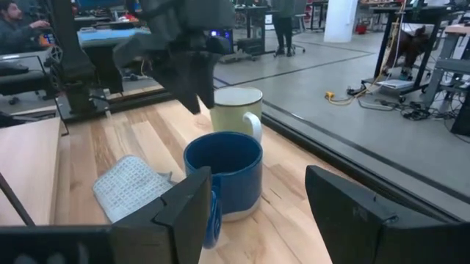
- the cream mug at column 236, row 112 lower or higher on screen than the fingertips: higher
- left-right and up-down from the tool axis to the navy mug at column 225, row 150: 2.6 cm to the left / 9.9 cm down
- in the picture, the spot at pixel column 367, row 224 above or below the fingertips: below
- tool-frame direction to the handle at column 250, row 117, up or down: down
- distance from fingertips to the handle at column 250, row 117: 26.8 cm
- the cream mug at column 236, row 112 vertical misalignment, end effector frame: 4.8 cm down
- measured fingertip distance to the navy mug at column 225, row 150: 26.2 cm
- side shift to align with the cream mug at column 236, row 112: 1.1 cm to the left
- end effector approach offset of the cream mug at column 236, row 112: 27.7 cm
